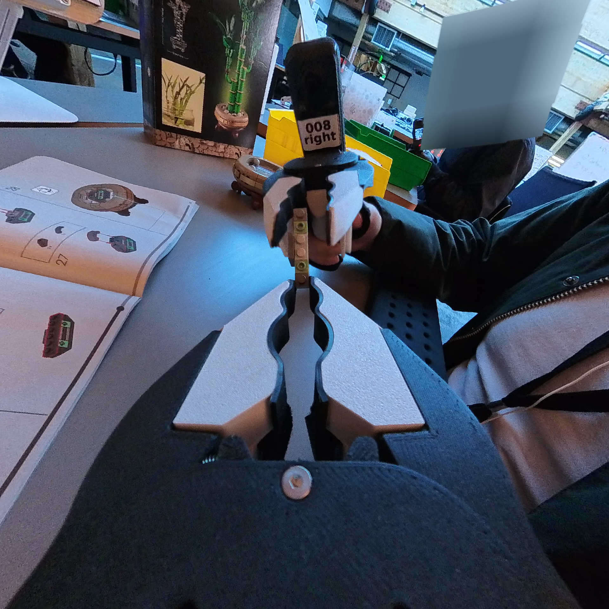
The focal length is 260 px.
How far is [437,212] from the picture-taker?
3.220ft

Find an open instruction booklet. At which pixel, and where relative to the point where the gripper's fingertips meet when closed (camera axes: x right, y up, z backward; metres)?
(82, 247), offset (-0.180, 0.032, -0.055)

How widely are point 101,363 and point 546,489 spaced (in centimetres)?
33.1

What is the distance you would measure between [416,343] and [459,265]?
0.139m

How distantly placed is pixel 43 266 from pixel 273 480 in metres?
0.249

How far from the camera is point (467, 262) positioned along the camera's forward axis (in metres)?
0.341

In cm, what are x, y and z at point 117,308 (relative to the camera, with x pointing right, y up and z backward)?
(-14.3, -0.3, -19.5)

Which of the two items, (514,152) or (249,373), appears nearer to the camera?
(249,373)

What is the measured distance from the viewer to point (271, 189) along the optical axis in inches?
8.57

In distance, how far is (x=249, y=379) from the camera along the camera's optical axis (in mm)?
76

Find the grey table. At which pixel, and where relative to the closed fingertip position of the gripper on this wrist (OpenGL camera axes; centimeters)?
[204,280], offset (-10.0, 1.0, -10.5)

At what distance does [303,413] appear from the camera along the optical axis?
7.73 inches

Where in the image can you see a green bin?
(390, 152)

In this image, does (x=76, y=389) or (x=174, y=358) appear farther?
(x=174, y=358)

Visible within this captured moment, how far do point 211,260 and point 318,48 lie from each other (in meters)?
0.207

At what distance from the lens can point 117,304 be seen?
0.198 metres

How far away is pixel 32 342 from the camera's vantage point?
0.160 metres

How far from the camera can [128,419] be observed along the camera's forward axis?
0.066m

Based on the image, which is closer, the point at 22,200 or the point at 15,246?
the point at 15,246

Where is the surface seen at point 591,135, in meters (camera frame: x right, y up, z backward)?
(2.961, 1.747, -2.637)
